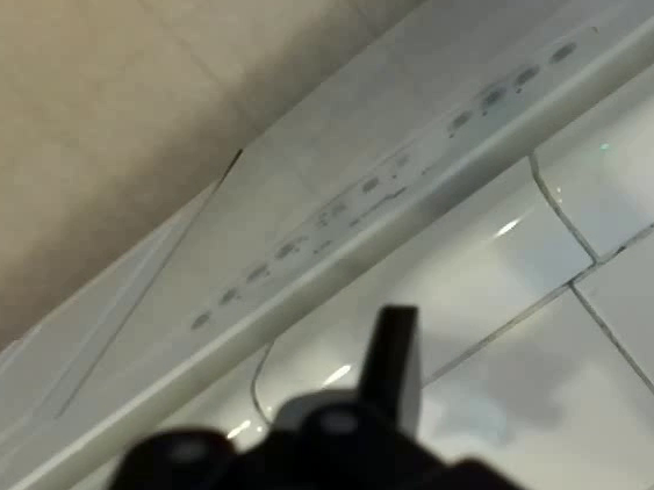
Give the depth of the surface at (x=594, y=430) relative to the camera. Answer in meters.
0.377 m.
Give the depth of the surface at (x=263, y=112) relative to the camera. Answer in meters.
1.390 m.
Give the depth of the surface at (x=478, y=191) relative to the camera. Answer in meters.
0.393 m.
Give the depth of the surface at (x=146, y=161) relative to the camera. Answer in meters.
1.442 m.
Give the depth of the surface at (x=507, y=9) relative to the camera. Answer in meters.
0.699 m.
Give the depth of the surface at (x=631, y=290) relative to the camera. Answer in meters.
0.348 m.
